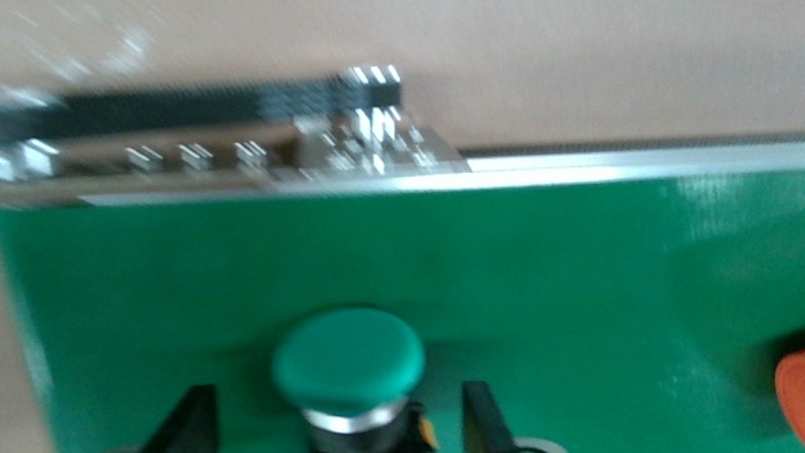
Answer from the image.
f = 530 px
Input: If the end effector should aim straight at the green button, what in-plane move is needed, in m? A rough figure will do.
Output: right 0.00 metres and up 0.02 metres
